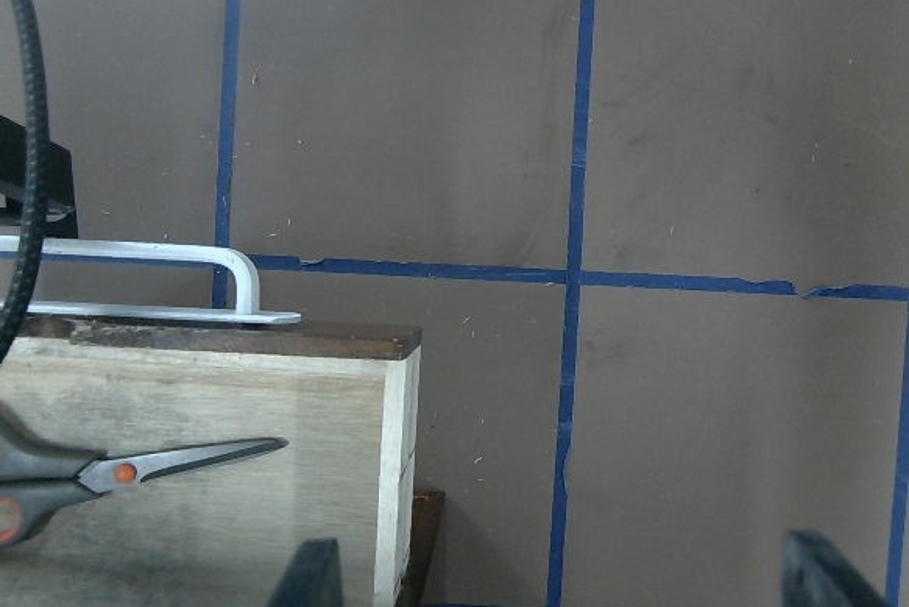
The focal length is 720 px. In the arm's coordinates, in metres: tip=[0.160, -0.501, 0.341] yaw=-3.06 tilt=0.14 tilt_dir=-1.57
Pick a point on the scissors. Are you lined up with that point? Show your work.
Scissors: pixel (47, 476)
Where the gripper would land: (520, 389)
Error right in the picture ≈ -0.226 m
Error up in the picture ≈ -0.017 m
Picture right, in the arm's axes = (cos(yaw), sin(yaw)) = (cos(-3.06), sin(-3.06)) = (-0.997, -0.082)
Picture up, in the arm's axes = (-sin(yaw), cos(yaw)) = (0.082, -0.997)
Move = error right × picture right + error up × picture up = -0.226 × (-0.997, -0.082) + (-0.017) × (0.082, -0.997) = (0.224, 0.035) m
Goal = tip + move = (0.160, -0.501) + (0.224, 0.035) = (0.384, -0.466) m
Length of the move = √(0.224² + 0.035²) = 0.227 m
Lined up (within 0.02 m)? 0.227 ≥ 0.02, so no
